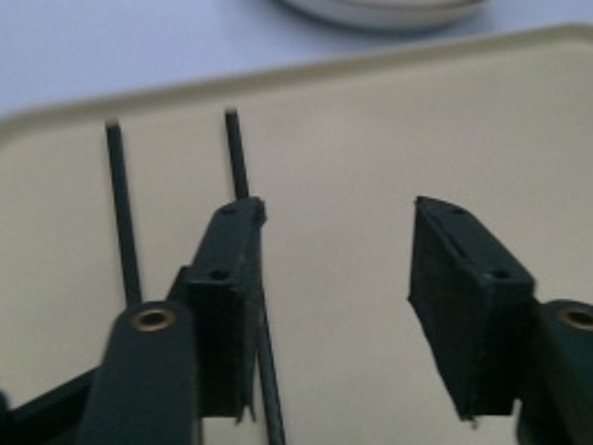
Determine the distance from the surface at column 44, row 407 to the surface at column 585, row 60.
Around 34 cm.
Determine the distance from the surface at column 137, row 336 to the surface at column 249, row 53.
Around 24 cm.
Determine the distance from the surface at column 37, row 124 to the surface at column 486, row 320.
Around 21 cm.
Could you estimate how far the surface at column 249, row 53 is from the camera?
Around 28 cm.
In terms of distance from the camera, by what margin does the surface at column 585, row 60 exceed the surface at column 44, row 407?
Around 24 cm.
the surface at column 76, row 288 further from lens than the surface at column 486, row 320
Reply YES or NO.
YES.
